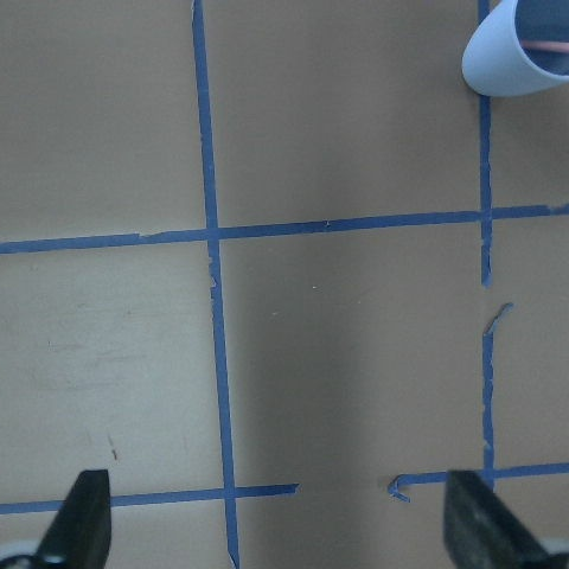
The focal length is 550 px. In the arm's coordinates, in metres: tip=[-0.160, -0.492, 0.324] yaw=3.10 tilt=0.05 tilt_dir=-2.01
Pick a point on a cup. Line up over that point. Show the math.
Cup: at (497, 68)
Going straight down, the gripper lands at: (240, 326)
Gap right in the picture ≈ 0.189 m
Gap up in the picture ≈ 0.199 m
Picture right, in the arm's axes = (cos(yaw), sin(yaw)) = (cos(3.10), sin(3.10)) = (-0.999, 0.042)
Picture up, in the arm's axes = (-sin(yaw), cos(yaw)) = (-0.042, -0.999)
Move = gap right * picture right + gap up * picture up = 0.189 * (-0.999, 0.042) + 0.199 * (-0.042, -0.999) = (-0.197, -0.191) m
Target = tip + move = (-0.160, -0.492) + (-0.197, -0.191) = (-0.357, -0.683) m
Length of the move = sqrt((-0.197)^2 + (-0.191)^2) = 0.274 m
Lined up before the move (within 0.02 m)? 0.274 >= 0.02, so no
